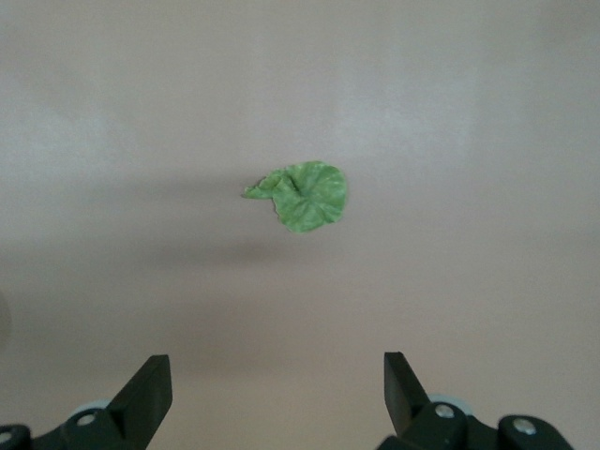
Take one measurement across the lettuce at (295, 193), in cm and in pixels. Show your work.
Physical size ~ 10.3 cm
Opposite edges: (288, 166), (307, 232)
Size in pixels = sqrt((307 - 288)**2 + (232 - 166)**2) = 69 px
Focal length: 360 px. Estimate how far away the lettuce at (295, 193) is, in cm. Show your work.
Distance = focal length * physical size / size in pixels = 360 * 10.3 / 69 = 53.7 cm
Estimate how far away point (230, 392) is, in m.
0.617
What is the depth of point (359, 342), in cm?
59.1
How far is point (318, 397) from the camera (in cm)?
61.4
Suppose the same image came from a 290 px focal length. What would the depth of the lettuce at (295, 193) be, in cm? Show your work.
Distance = focal length * physical size / size in pixels = 290 * 10.3 / 69 = 43.3 cm
